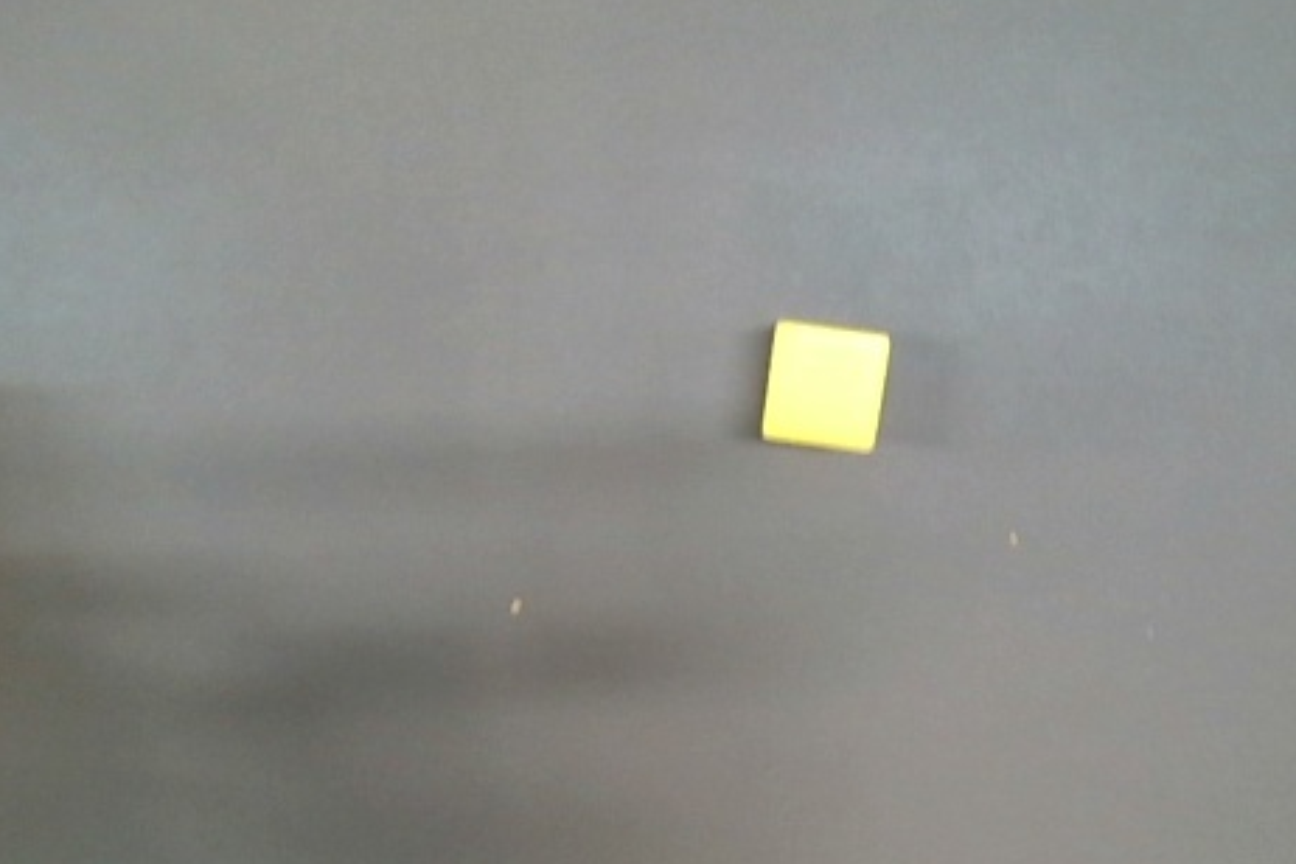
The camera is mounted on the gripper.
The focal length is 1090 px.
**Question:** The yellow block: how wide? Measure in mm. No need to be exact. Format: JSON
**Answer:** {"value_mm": 51}

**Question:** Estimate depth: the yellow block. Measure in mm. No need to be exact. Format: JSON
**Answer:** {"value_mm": 471}

